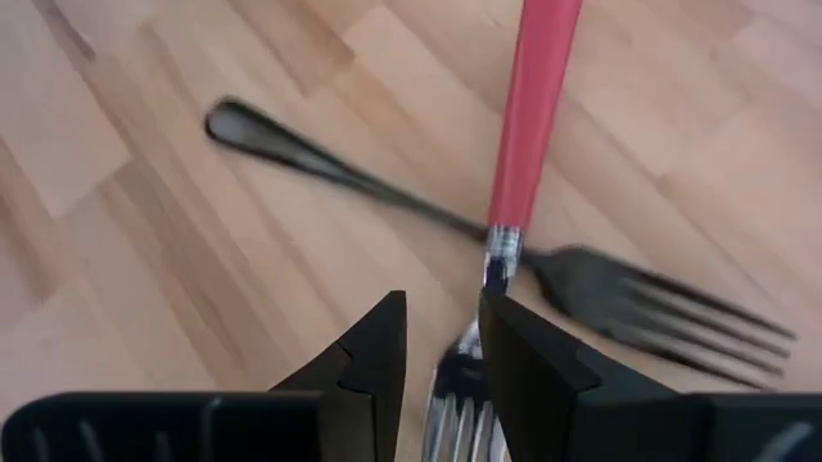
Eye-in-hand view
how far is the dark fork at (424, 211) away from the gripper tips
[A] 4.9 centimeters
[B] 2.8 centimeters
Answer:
A
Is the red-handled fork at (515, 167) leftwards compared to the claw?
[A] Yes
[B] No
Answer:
B
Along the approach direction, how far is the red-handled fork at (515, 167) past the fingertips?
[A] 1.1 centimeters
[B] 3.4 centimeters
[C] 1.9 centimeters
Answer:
B
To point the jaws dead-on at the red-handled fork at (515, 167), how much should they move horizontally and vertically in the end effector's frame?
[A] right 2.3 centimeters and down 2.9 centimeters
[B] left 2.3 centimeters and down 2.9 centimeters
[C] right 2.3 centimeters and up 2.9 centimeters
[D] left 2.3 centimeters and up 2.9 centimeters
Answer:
C
